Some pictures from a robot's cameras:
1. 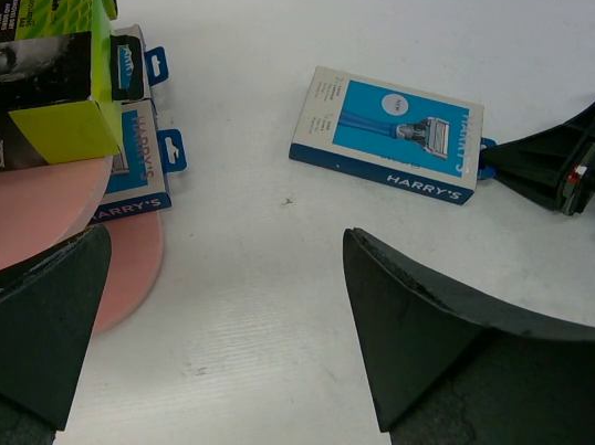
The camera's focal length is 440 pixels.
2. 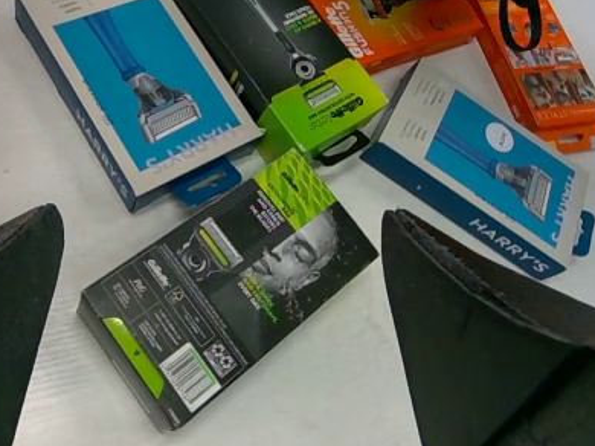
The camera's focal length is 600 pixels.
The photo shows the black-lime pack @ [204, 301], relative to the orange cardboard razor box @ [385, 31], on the left.
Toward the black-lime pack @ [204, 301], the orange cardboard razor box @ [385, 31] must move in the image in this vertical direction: down.
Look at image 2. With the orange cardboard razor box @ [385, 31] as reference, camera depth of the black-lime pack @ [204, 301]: closer.
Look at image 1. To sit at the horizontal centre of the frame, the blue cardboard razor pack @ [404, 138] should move left.
